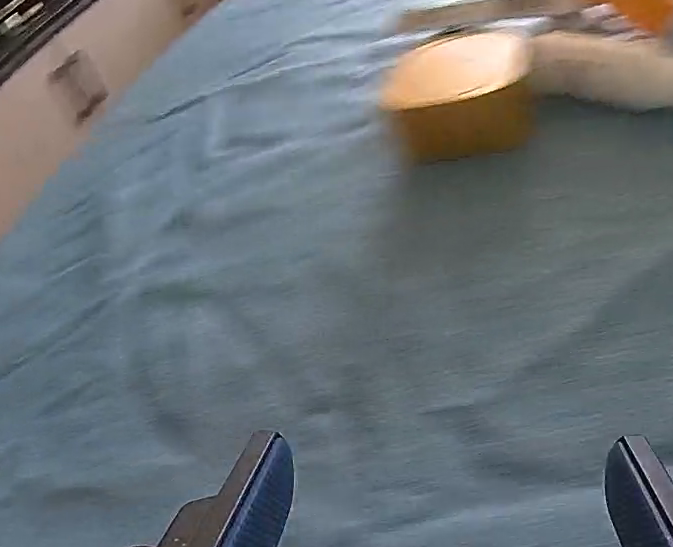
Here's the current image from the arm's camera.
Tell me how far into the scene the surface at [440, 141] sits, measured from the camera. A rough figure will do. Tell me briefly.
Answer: About 261 mm from the camera.
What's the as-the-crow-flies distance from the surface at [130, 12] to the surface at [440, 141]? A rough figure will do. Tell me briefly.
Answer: I get 1285 mm.
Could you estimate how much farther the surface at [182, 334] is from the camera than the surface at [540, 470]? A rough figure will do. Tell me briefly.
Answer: Just about 107 mm.
